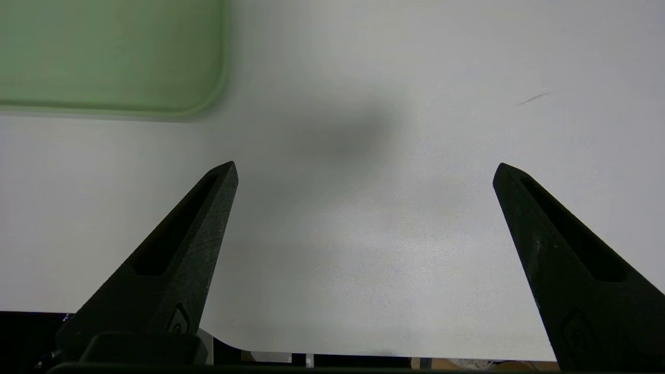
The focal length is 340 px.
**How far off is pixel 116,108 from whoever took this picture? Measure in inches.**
I'd say 8.7 in.

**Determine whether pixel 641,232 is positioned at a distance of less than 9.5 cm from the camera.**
no

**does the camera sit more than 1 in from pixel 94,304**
yes

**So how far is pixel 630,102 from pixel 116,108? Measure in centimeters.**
Looks like 33.9 cm.

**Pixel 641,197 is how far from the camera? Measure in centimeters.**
Looks like 22.8 cm.

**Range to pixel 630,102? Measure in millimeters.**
Pixel 630,102 sits about 220 mm away.

